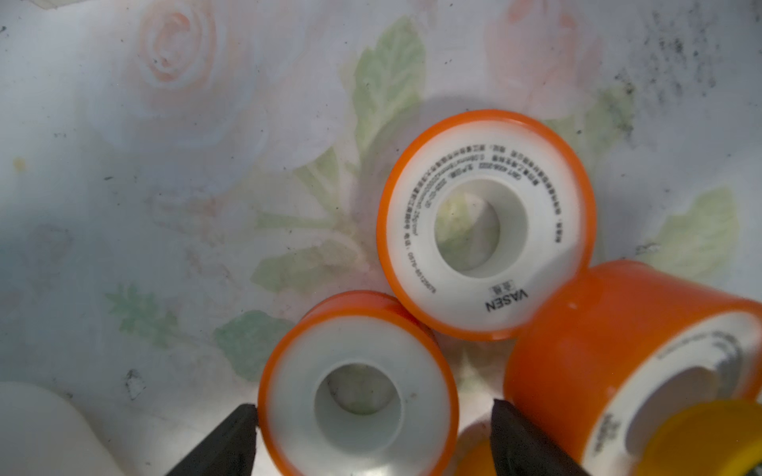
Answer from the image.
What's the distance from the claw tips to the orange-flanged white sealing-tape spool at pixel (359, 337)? about 26 millimeters
